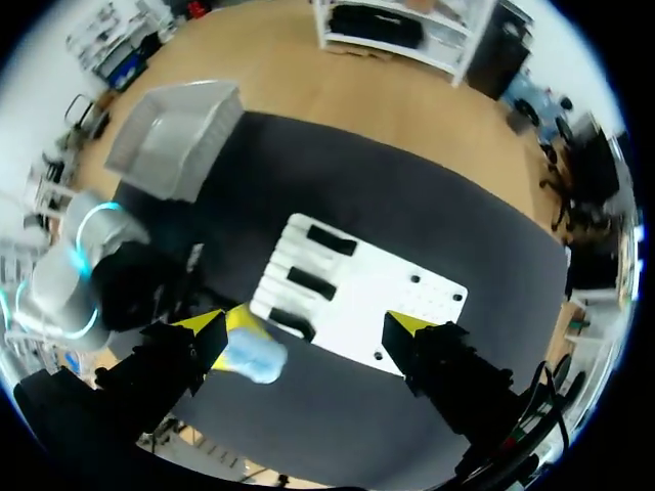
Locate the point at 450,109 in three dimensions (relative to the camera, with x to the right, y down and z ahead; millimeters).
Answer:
(949, -894, 1078)

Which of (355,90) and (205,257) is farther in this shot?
(355,90)

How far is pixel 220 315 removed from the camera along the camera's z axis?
0.306 feet

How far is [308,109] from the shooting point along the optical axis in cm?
118.2

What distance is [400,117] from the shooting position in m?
1.11

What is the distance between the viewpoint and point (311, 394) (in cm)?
27.1

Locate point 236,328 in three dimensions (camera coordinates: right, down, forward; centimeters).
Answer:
(-5.7, 6.7, 14.4)

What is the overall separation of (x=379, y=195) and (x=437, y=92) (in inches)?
59.44

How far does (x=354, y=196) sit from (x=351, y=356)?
23.2cm

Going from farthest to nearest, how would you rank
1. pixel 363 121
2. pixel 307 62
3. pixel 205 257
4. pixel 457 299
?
1. pixel 307 62
2. pixel 363 121
3. pixel 205 257
4. pixel 457 299

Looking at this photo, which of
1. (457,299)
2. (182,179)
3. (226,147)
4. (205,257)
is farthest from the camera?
(226,147)

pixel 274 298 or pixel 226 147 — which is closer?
pixel 274 298

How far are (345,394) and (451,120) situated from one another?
61.78 inches

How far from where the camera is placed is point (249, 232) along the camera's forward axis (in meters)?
0.32

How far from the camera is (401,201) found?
0.992 feet

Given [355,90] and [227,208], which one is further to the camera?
[355,90]

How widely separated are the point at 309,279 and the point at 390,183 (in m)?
0.19

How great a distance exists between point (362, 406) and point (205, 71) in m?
2.44

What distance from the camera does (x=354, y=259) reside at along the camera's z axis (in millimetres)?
292

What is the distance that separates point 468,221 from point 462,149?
44.50 inches

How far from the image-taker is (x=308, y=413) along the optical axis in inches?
10.45

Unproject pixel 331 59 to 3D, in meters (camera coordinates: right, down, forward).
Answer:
(0.135, -1.388, 1.248)

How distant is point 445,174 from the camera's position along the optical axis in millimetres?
300
